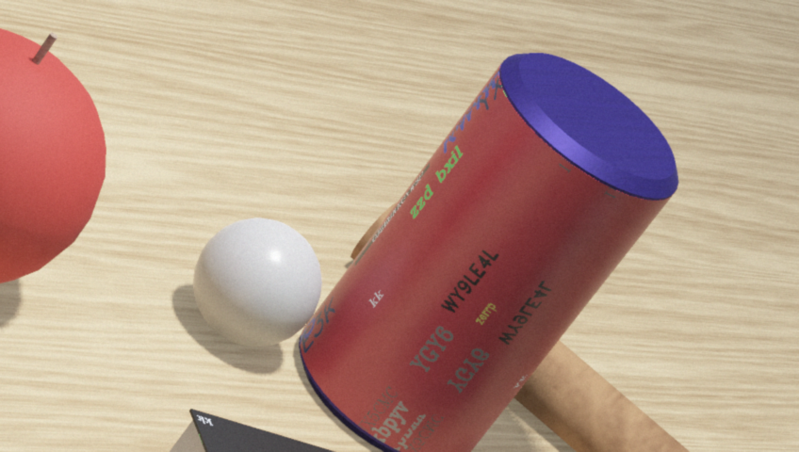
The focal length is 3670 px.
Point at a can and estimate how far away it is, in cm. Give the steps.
Position in the image: (487, 257)
Edge pixels: (350, 430), (617, 90)
Size in the image = √((617 - 350)² + (430 - 90)²) = 432 px
Actual size ≈ 13.4 cm
Depth = focal length × actual size / size in the image = 3670 × 13.4 / 432 = 113.8 cm
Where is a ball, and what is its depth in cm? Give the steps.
Position in the image: (257, 282)
Edge pixels: (193, 282), (321, 282)
Size in the image = 321 - 193 = 128 px
Actual size ≈ 3.9 cm
Depth = focal length × actual size / size in the image = 3670 × 3.9 / 128 = 111.8 cm
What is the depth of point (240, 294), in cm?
111.7
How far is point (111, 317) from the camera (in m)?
1.109
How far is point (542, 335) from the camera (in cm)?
112.6
